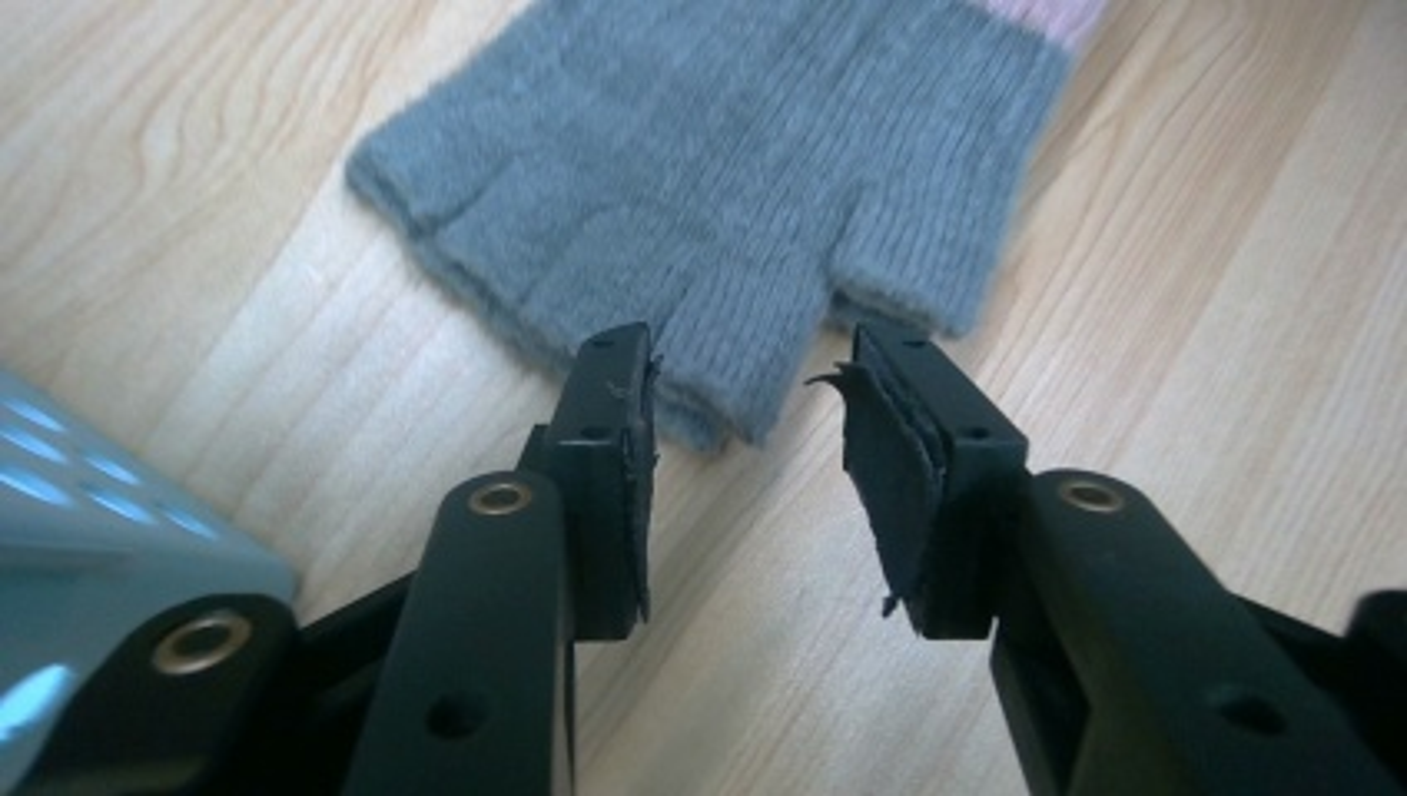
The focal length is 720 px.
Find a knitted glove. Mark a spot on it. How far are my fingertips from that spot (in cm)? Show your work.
Where the fingertips would meet: at (735, 367), depth: about 10.8 cm
Knitted glove: at (725, 167), depth: about 14.6 cm
Ahead = object depth - fingertip depth = 14.6 - 10.8 = 3.8 cm
Right of the fingertips: about 0.0 cm
Down from the fingertips: about -4.2 cm
Total distance = sqrt(ahead^2 + right^2 + down^2) = sqrt(3.8^2 + 0.0^2 + (-4.2)^2) = 5.7 cm
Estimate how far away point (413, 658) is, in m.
0.055
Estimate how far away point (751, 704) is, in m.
0.128
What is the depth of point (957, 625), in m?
0.084
